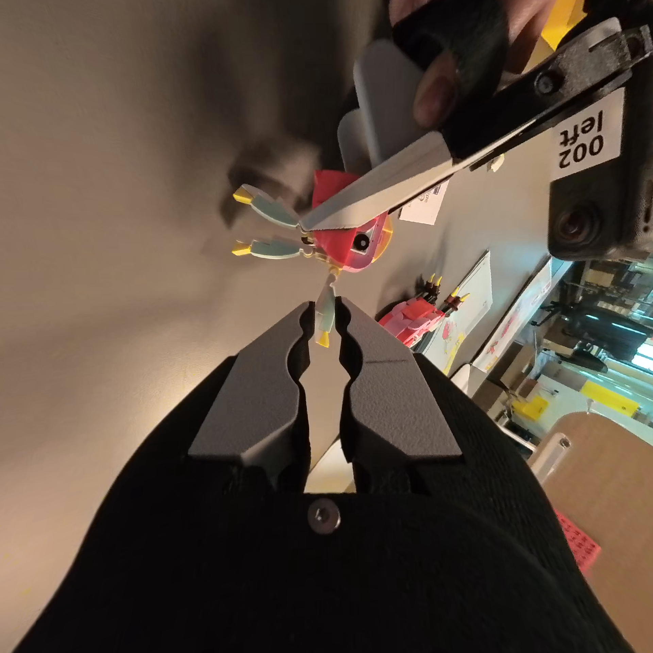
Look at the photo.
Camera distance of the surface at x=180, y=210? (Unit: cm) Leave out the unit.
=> 13.0
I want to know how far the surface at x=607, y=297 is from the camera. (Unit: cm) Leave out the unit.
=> 351.0
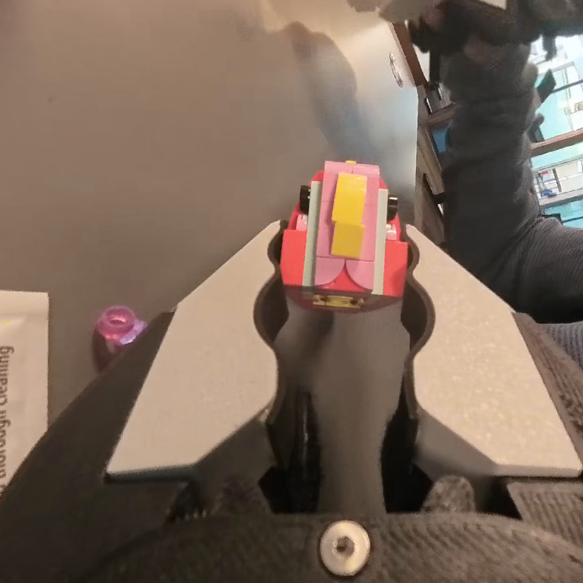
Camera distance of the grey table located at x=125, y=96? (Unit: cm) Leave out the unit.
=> 11.8
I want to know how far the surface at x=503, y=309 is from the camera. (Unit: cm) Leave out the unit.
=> 8.9
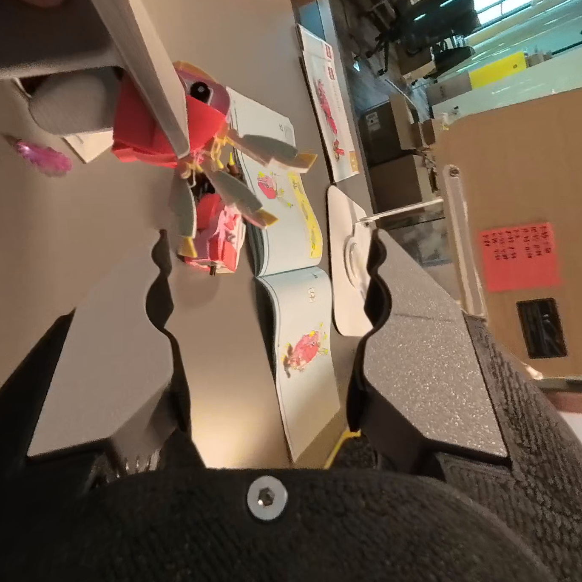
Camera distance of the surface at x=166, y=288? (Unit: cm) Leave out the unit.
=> 10.2
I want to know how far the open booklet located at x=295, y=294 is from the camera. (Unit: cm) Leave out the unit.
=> 36.8
